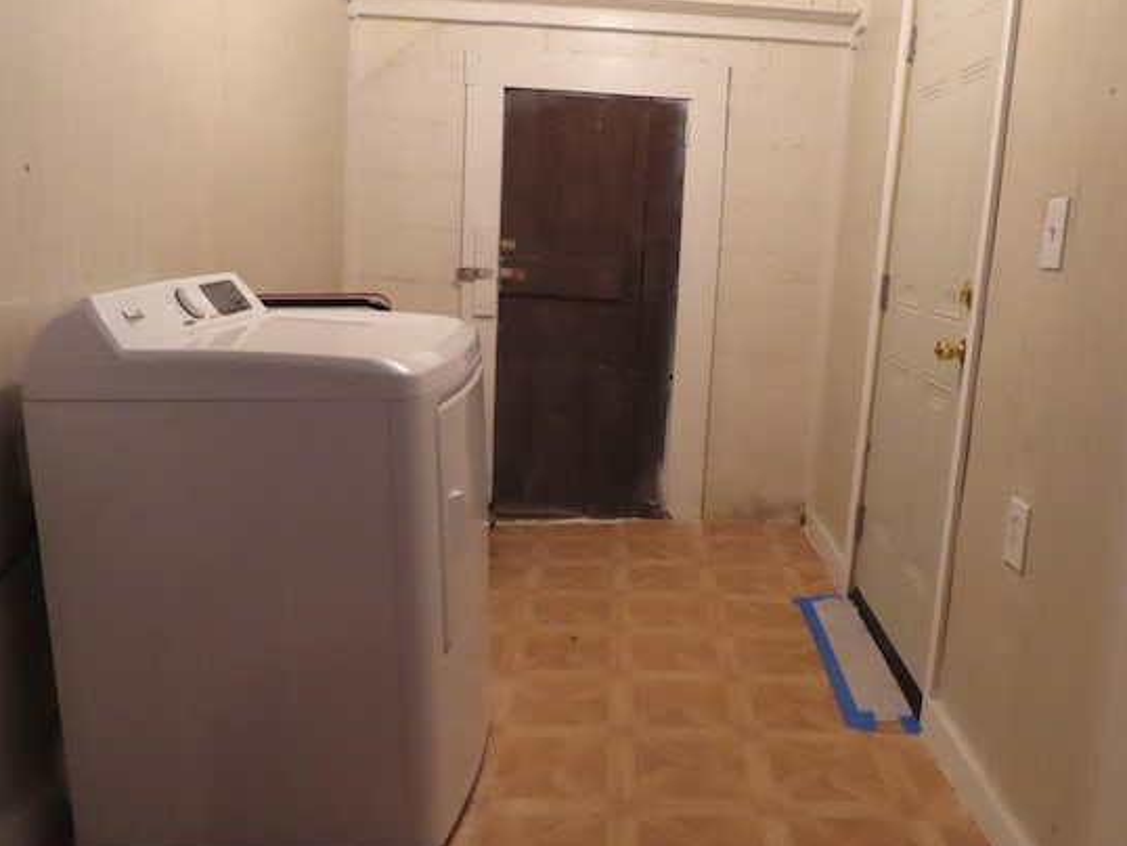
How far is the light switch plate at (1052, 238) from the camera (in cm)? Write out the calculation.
Opposite edges: (1058, 196), (1049, 270)
True size: about 13.2 cm
Size in pixels = sqrt((1058 - 1049)^2 + (270 - 196)^2) = 75 px
Focal length: about 800 px
Depth = focal length * true size / size in pixels = 800 * 13.2 / 75 = 140.8 cm
